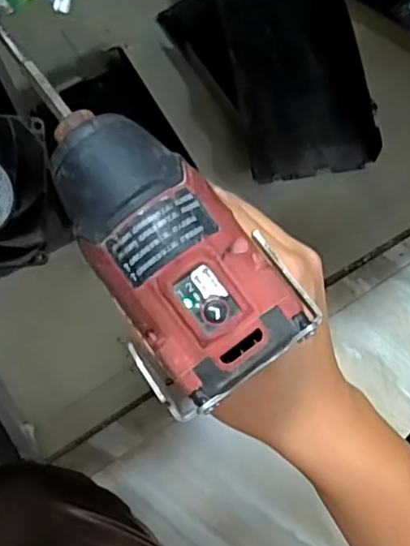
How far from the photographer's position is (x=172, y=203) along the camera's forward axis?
21.2 cm

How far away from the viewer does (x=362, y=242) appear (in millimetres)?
992

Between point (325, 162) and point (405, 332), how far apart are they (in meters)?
0.308

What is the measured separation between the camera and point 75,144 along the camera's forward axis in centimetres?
22.5

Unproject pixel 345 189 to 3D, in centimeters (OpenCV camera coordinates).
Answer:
(23.3, -13.1, 99.7)

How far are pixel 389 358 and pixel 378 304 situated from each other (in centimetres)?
9.2

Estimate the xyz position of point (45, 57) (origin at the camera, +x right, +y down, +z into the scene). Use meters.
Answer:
(-0.297, -0.395, 1.192)

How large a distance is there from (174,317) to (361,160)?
862 millimetres

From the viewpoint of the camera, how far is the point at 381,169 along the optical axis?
1.001 m

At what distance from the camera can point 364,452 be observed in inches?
10.78

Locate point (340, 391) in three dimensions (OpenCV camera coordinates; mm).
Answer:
(65, 58, 276)

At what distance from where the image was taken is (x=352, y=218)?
997 mm

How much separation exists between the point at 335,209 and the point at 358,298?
15.1 centimetres

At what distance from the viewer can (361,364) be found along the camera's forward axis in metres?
0.949

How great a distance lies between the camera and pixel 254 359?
0.200 m

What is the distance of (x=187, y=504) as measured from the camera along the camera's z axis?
876mm
